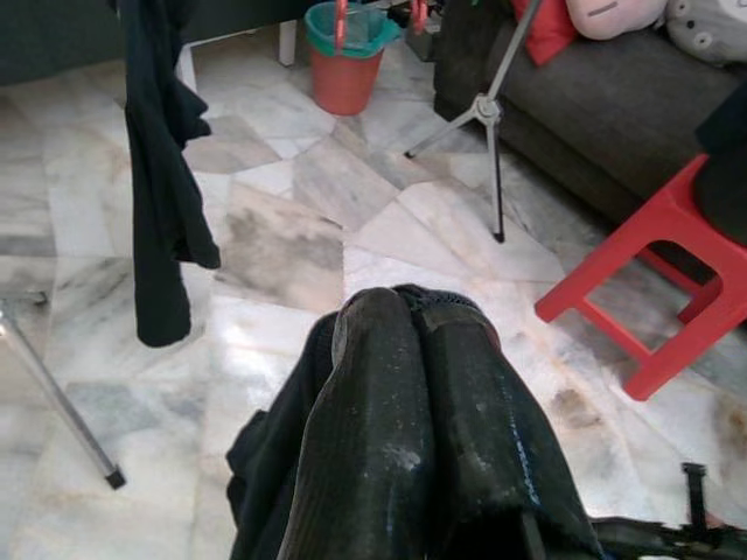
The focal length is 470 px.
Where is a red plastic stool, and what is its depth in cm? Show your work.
Position in the image: (670, 216)
Opposite edges: (617, 230), (717, 339)
Apparent size = √((717 - 617)² + (339 - 230)²) = 148 px
Actual size ≈ 30.2 cm
Depth = focal length · actual size / apparent size = 470 · 30.2 / 148 = 95.9 cm
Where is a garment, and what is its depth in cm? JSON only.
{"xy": [161, 111], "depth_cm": 56.8}
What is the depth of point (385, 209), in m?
1.316
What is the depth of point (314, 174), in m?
1.342
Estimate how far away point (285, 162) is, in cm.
135.1
